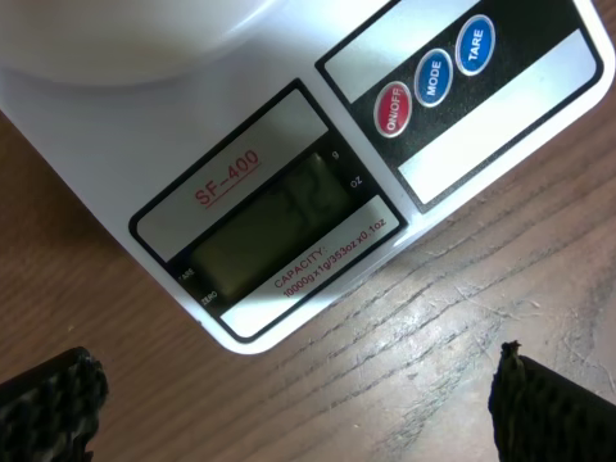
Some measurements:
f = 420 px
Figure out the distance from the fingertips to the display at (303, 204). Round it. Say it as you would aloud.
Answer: five centimetres
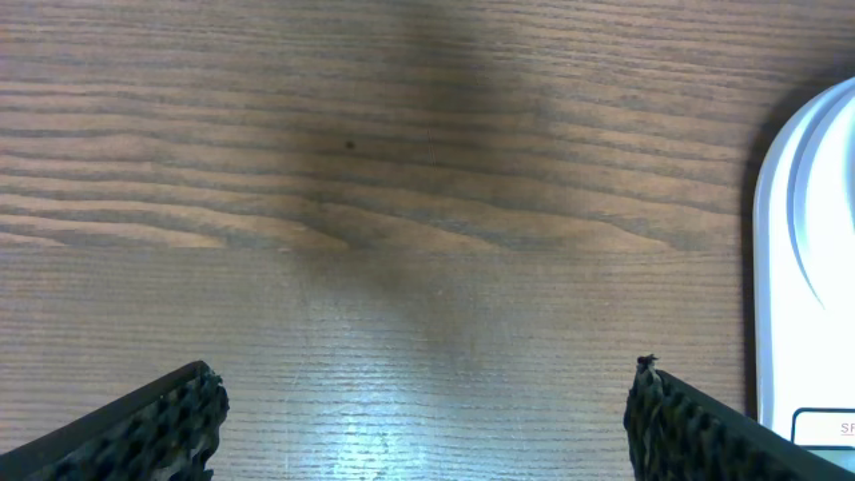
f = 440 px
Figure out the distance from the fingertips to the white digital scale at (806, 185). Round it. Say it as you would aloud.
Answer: twenty centimetres
